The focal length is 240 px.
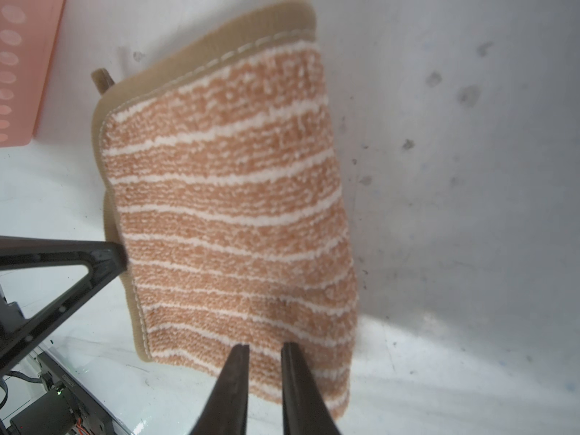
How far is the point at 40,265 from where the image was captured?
3.80 inches

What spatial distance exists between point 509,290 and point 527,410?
0.140 ft

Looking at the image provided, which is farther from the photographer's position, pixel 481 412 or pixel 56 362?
pixel 56 362

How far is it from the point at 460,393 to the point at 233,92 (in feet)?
0.432

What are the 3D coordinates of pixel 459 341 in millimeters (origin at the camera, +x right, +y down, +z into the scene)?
(61, 42, 95)

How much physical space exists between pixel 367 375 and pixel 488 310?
2.23 inches

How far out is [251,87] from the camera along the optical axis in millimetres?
72

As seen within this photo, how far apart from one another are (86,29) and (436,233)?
0.680 feet

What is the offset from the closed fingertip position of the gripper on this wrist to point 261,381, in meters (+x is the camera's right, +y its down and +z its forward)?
(-0.004, 0.014, 0.007)

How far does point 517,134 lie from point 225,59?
0.281ft

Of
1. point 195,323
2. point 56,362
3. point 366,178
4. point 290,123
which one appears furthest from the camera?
point 56,362

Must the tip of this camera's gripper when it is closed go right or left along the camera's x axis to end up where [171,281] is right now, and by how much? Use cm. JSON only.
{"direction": "left", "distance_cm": 5.0}

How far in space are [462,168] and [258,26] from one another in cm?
7.3

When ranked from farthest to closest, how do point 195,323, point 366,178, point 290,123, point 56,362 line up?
point 56,362, point 195,323, point 366,178, point 290,123

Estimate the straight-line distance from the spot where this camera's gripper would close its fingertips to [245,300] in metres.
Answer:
0.022

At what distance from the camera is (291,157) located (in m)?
0.075

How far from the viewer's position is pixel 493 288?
0.087 meters

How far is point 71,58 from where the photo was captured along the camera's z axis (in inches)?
5.76

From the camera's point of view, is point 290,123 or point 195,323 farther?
point 195,323

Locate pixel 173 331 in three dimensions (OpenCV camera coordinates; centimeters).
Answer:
(-6.2, 5.6, 12.3)

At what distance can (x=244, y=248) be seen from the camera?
8.9cm

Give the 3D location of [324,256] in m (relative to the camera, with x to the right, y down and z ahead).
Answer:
(0.011, 0.012, 0.083)

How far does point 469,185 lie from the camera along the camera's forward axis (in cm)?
8.1

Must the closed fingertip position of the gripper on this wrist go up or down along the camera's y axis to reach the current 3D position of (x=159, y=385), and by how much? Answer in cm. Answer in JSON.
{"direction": "down", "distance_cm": 9.3}

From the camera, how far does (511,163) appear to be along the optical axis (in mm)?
76

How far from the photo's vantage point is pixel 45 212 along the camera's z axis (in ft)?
0.726

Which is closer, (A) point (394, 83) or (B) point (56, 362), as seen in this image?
(A) point (394, 83)
